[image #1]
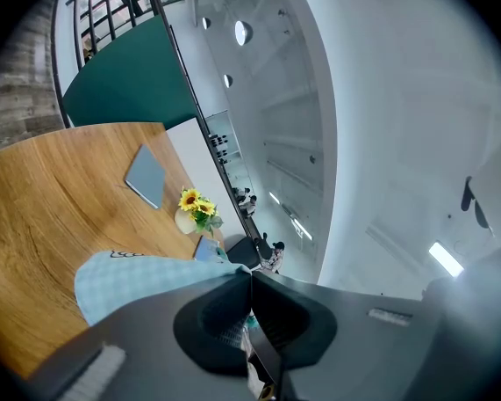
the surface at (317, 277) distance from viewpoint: 2.84 m
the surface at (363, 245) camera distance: 2.30 m
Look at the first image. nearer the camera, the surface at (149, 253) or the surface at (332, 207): The surface at (149, 253)
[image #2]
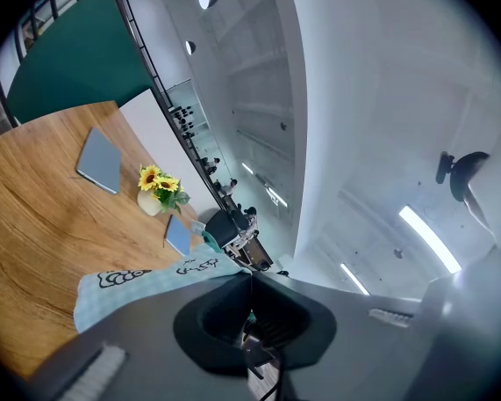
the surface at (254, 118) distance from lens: 3.87 m
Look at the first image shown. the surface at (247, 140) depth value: 5.30 m
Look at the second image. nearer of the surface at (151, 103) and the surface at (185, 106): The surface at (151, 103)
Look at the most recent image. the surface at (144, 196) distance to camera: 0.41 m
